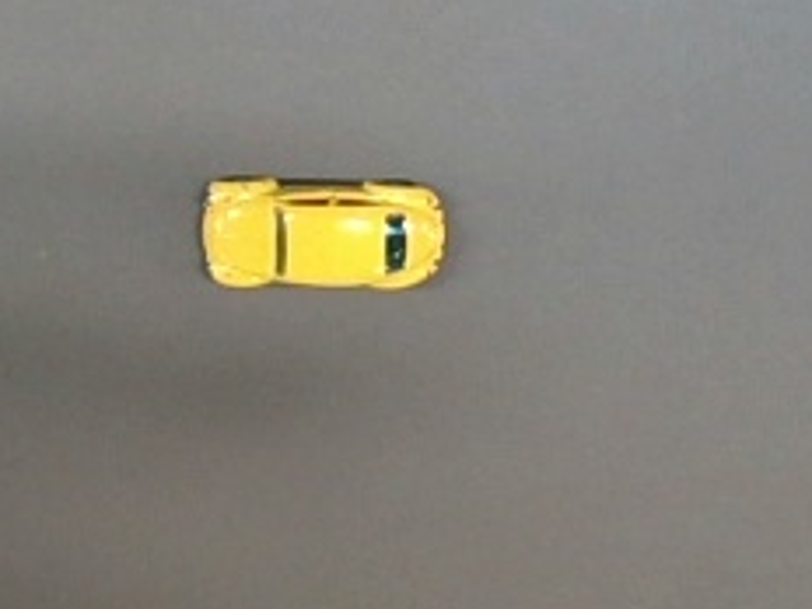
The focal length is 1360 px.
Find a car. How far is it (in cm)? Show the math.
Location: (330, 236)
Opposite edges: (203, 231), (441, 236)
Size in pixels = sqrt((441 - 203)^2 + (236 - 231)^2) = 238 px
Actual size: about 10.3 cm
Depth = focal length * actual size / size in pixels = 1360 * 10.3 / 238 = 58.9 cm
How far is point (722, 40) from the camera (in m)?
0.590
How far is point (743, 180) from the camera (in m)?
0.601
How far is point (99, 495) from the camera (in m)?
0.648
